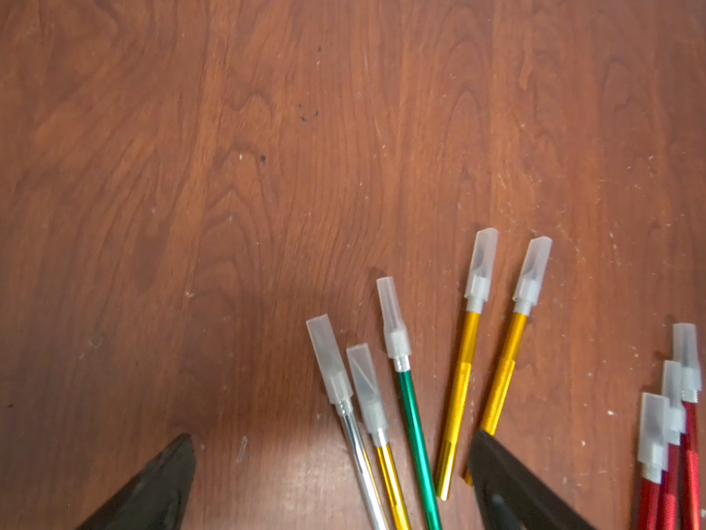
The spot at pixel <94, 179> has a depth from the camera of 6 inches.
The spot at pixel <553, 331> has a depth from the camera of 8 inches.
The spot at pixel <570, 327> has a depth from the camera of 8 inches.
The spot at pixel <477, 180> has a depth from the camera of 8 inches.
The spot at pixel <619, 87> has a depth from the camera of 10 inches.
The spot at pixel <244, 20> has a depth from the camera of 7 inches.
